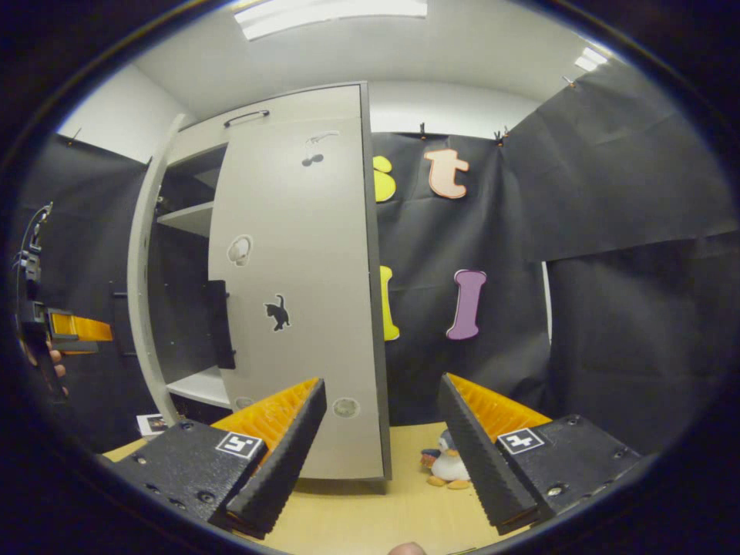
[request] Please determine how far apart the spot at pixel x=565, y=391 and the spot at pixel x=506, y=336 are. [centimeters] Just the number.
[reply] 36.5
[request] From the camera, how far is the spot at pixel x=212, y=247 (centimeters)? Just the number.
[reply] 36.4
[request] Answer this for the image: the spot at pixel x=341, y=283 closer to the camera than the spot at pixel x=581, y=251? (yes/no)
[reply] yes
[request] Which object has the greater depth, the spot at pixel x=482, y=364 or the spot at pixel x=542, y=193?
[reply] spot at pixel x=482, y=364
